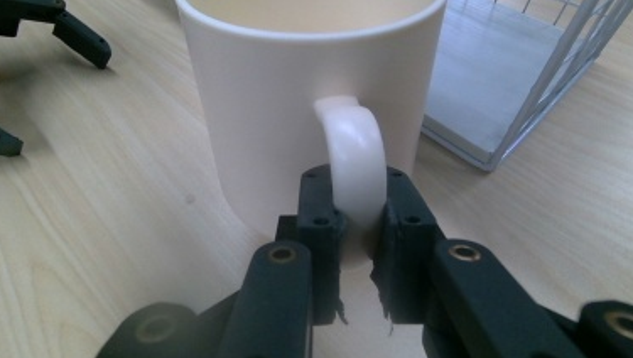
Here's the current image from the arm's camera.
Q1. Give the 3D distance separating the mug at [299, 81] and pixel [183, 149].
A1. 16.7 centimetres

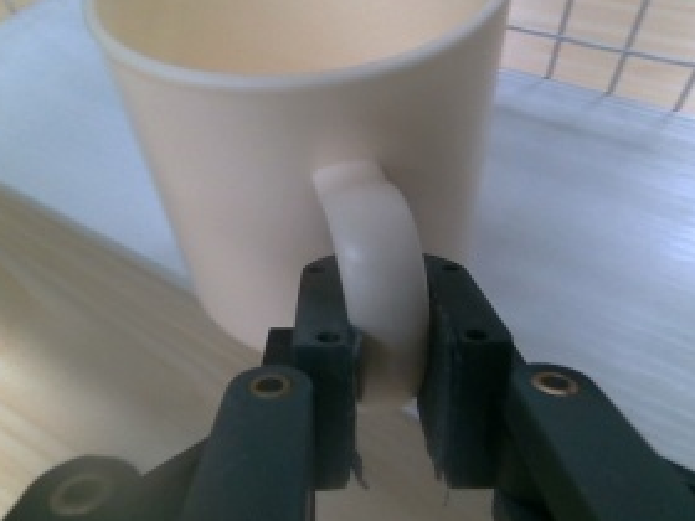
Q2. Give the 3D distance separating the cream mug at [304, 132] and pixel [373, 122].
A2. 1.1 centimetres

